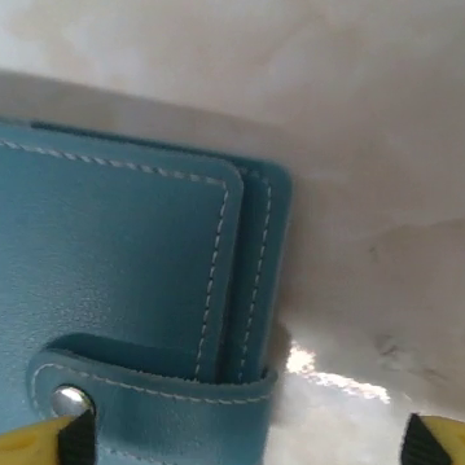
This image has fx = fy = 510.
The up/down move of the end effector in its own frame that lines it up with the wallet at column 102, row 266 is 2.6 cm up.
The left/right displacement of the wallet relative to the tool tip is 2.8 cm to the left.
